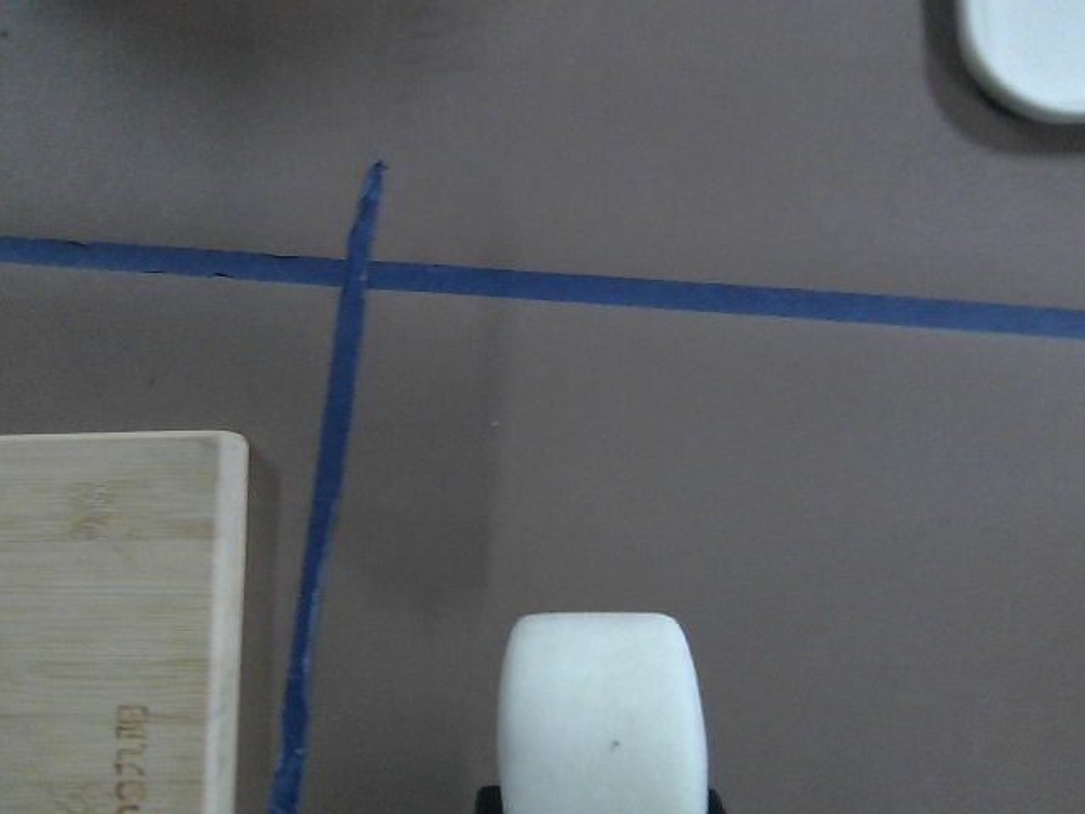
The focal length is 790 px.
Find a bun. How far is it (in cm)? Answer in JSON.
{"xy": [602, 714], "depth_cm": 14.0}
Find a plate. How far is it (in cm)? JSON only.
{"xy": [1033, 51], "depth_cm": 27.2}
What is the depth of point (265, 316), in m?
0.28
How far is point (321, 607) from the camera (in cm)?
26.3
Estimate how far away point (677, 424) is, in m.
0.27
